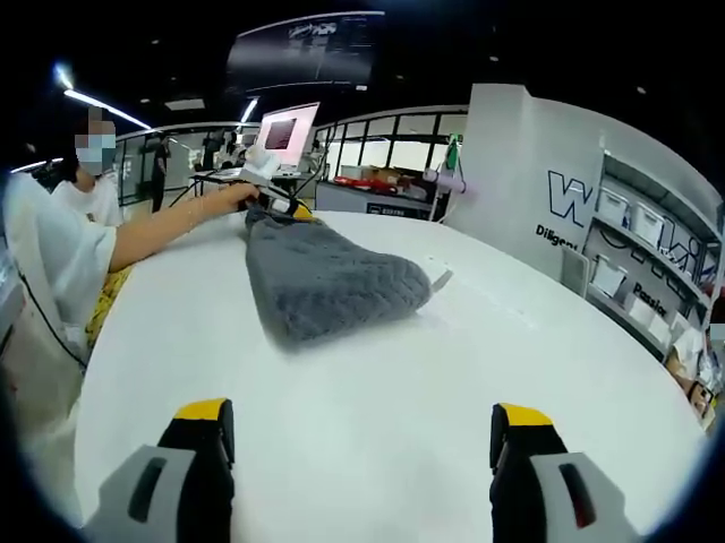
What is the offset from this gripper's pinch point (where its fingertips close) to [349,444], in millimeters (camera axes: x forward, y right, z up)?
(7, -21, -47)

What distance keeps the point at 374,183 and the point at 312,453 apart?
244.1 cm

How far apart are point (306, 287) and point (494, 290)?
0.400 metres

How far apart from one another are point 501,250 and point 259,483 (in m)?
2.764

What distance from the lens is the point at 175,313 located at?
0.201 meters

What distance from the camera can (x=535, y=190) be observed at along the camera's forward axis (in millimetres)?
1838

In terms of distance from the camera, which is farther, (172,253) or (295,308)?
(172,253)

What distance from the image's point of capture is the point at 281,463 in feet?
0.365

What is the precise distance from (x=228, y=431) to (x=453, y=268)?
0.522 meters

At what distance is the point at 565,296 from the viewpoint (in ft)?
1.840

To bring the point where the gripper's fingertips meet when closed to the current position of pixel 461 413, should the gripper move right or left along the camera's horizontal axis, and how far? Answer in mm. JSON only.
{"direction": "right", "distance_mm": 72}

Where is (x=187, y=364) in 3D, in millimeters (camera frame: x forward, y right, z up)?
(154, -149, -63)

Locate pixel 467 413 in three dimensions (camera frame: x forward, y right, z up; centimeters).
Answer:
(17.0, 8.9, -10.5)

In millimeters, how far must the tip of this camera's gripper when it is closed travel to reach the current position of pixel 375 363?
84

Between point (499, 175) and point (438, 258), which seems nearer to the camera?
point (438, 258)

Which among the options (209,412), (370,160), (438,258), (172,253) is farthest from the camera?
(370,160)

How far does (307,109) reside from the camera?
0.566 meters

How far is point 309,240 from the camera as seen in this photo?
373 millimetres

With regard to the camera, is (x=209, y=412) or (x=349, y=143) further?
(x=349, y=143)

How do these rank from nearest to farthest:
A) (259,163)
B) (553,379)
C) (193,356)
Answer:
(193,356) → (553,379) → (259,163)

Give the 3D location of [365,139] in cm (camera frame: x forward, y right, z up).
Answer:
(436.8, 4.2, 326.5)

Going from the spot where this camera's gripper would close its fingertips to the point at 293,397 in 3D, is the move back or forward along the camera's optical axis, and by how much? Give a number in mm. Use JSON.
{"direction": "forward", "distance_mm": 32}

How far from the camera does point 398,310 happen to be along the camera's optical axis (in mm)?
249

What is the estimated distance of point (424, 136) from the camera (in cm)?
326.1

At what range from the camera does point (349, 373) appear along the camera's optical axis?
194 millimetres

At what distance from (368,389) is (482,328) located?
200mm

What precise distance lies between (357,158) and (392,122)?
47.85 inches
